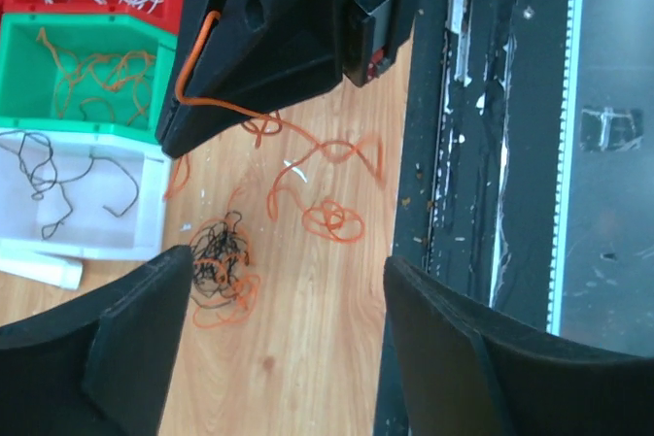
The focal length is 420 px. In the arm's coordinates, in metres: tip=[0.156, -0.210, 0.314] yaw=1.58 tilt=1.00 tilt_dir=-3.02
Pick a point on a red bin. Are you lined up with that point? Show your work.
Red bin: at (63, 7)
Where the gripper would land if it went straight down: (335, 257)
Error right in the image: about -0.273 m
Error up in the image: about 0.248 m
Image right, in the arm's axes = (cos(yaw), sin(yaw)) = (cos(1.58), sin(1.58)) = (-0.009, 1.000)
Image up, in the arm's axes = (-sin(yaw), cos(yaw)) = (-1.000, -0.009)
Move = error right * image right + error up * image up = -0.273 * (-0.009, 1.000) + 0.248 * (-1.000, -0.009) = (-0.246, -0.275) m
Goal = tip + move = (0.156, -0.210) + (-0.246, -0.275) = (-0.090, -0.485) m
Distance to move = sqrt((-0.246)^2 + (-0.275)^2) = 0.369 m
Lined up (within 0.02 m)? 0.369 >= 0.02, so no
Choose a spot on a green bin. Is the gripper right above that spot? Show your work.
Green bin: at (79, 28)
Where the gripper would land if it went straight down: (335, 257)
Error right in the image: about -0.260 m
Error up in the image: about 0.228 m
Image right, in the arm's axes = (cos(yaw), sin(yaw)) = (cos(1.58), sin(1.58)) = (-0.009, 1.000)
Image up, in the arm's axes = (-sin(yaw), cos(yaw)) = (-1.000, -0.009)
Move = error right * image right + error up * image up = -0.260 * (-0.009, 1.000) + 0.228 * (-1.000, -0.009) = (-0.226, -0.262) m
Goal = tip + move = (0.156, -0.210) + (-0.226, -0.262) = (-0.070, -0.472) m
Distance to move = sqrt((-0.226)^2 + (-0.262)^2) = 0.346 m
Lined up (within 0.02 m)? 0.346 >= 0.02, so no
